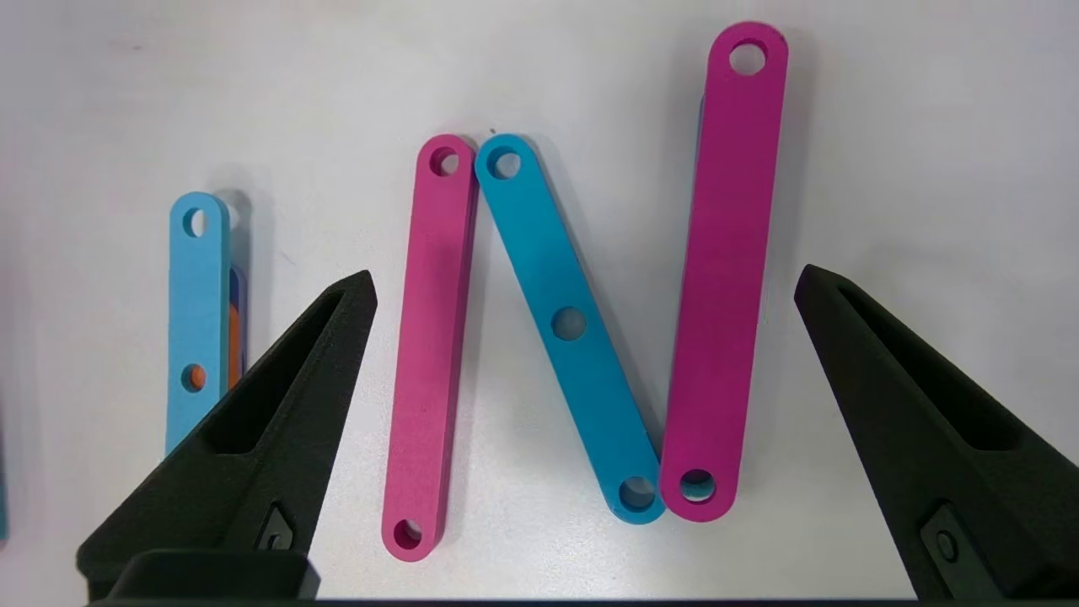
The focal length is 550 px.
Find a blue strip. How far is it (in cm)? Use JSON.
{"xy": [518, 196], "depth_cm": 15.9}
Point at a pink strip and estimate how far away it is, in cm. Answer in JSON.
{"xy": [443, 195], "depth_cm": 16.4}
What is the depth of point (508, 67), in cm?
16.7
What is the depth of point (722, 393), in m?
0.14
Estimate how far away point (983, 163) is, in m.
0.14
